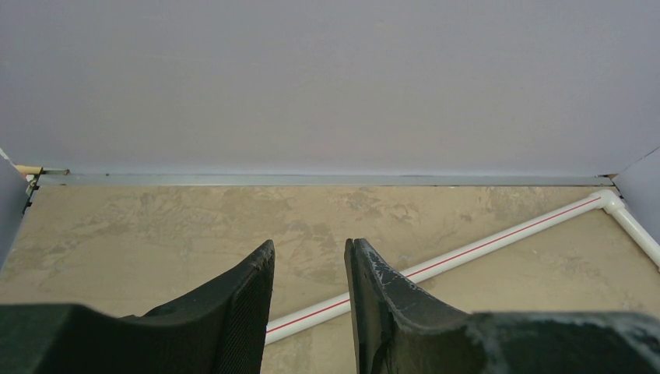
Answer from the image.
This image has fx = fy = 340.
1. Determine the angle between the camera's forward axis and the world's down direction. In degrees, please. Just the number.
36
